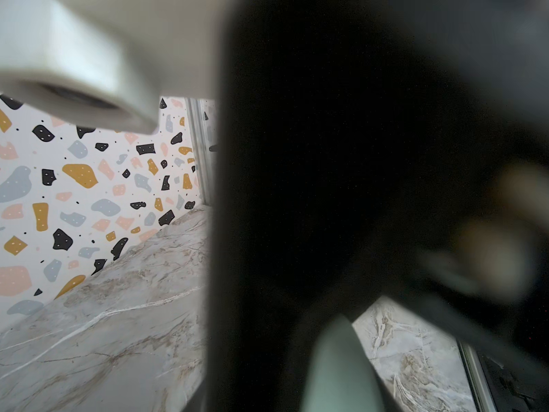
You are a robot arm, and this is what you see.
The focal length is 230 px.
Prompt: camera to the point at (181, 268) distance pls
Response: 53 cm

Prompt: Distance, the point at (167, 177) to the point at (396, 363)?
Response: 69 cm

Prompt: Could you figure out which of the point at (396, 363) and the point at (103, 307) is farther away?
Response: the point at (103, 307)

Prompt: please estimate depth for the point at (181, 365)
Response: 34 cm

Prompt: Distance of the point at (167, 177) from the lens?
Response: 70 cm

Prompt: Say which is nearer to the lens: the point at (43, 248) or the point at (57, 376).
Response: the point at (57, 376)

